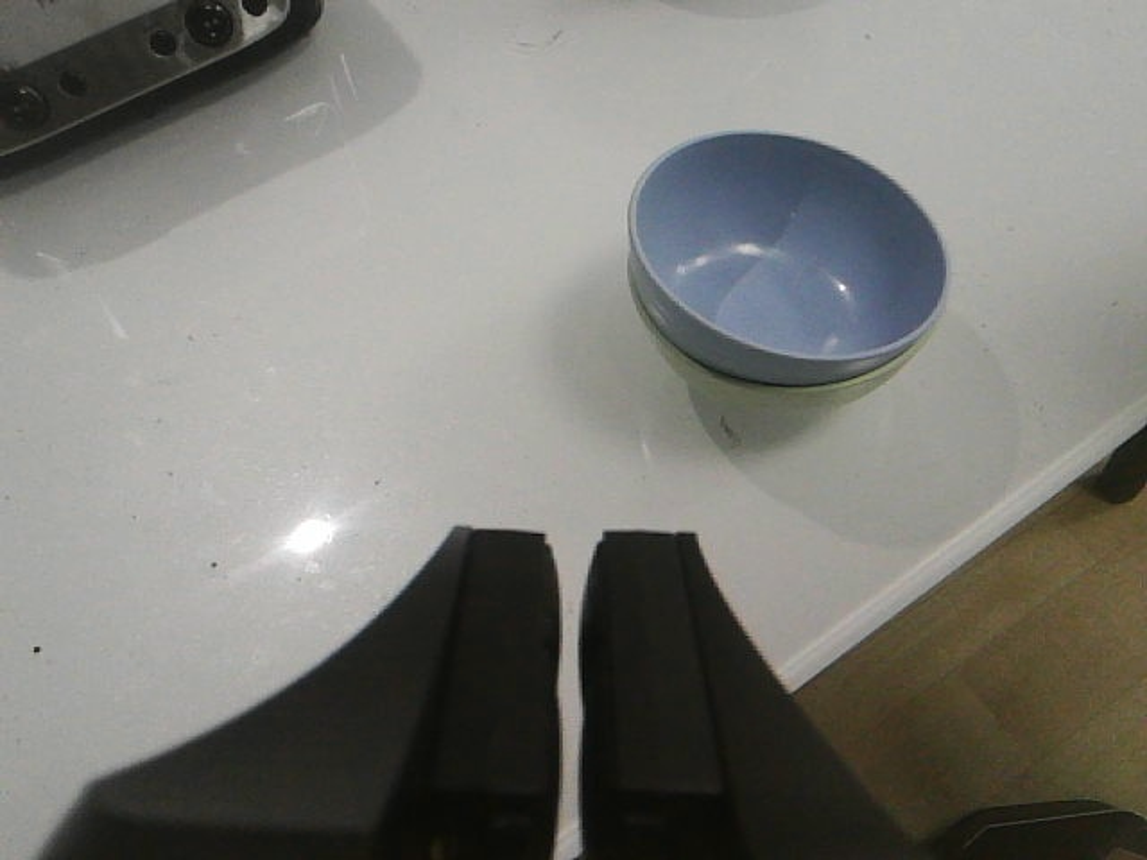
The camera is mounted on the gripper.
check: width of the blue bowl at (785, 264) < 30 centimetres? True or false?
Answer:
true
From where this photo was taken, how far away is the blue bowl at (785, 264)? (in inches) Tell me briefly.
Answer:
The blue bowl at (785, 264) lies at roughly 16.6 inches from the camera.
